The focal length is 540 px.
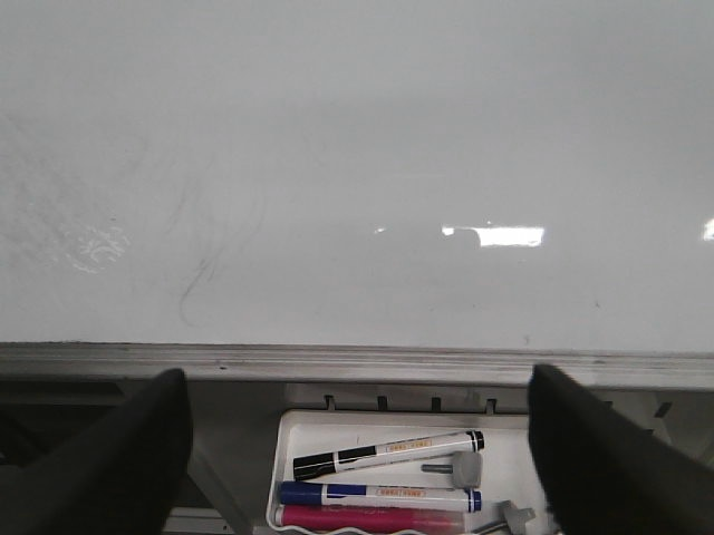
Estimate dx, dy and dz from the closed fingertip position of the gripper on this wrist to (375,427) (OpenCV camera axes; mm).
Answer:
(10, 100, 304)

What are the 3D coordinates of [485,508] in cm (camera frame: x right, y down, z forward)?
(8.6, 17.6, 38.3)

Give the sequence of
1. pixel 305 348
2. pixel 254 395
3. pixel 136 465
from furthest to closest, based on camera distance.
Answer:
pixel 254 395 > pixel 305 348 > pixel 136 465

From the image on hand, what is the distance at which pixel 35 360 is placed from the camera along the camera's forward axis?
1.012ft

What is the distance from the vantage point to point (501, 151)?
26.6 centimetres

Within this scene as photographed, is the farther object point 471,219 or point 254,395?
point 254,395

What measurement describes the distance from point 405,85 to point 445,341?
131 mm

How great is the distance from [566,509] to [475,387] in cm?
18.5

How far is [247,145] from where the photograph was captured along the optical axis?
28.1cm

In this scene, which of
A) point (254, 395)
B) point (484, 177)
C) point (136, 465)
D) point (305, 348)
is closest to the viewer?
point (136, 465)

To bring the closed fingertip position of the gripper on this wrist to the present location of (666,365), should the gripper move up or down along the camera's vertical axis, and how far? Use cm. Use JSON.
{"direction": "down", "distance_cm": 2.2}

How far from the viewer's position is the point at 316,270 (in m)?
0.29

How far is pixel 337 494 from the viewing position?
39.0 cm

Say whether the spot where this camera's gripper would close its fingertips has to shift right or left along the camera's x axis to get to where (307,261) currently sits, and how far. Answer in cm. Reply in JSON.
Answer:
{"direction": "left", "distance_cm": 2.9}

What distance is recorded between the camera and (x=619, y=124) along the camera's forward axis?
10.15 inches

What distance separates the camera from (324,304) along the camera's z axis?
0.29 meters

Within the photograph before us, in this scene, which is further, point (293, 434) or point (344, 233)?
point (293, 434)

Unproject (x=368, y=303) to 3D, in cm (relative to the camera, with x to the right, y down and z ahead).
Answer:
(0.4, 2.5, 28.5)

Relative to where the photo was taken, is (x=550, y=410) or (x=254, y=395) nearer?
(x=550, y=410)

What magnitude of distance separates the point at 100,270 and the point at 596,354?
264mm

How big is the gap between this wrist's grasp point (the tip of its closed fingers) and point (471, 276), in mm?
170

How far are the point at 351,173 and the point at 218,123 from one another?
0.242 ft

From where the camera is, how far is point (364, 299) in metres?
0.28

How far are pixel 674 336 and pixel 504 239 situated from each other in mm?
94

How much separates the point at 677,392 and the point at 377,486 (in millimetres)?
212

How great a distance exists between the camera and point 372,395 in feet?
1.32

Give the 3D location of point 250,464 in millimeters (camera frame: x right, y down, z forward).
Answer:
(-102, 192, 505)
